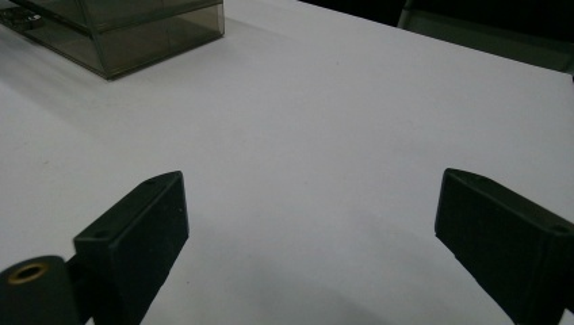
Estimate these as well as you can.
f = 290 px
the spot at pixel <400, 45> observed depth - 0.33 m
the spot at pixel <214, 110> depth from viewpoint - 0.21 m
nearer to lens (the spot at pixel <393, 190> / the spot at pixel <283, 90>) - The spot at pixel <393, 190>
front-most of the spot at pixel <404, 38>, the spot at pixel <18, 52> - The spot at pixel <18, 52>
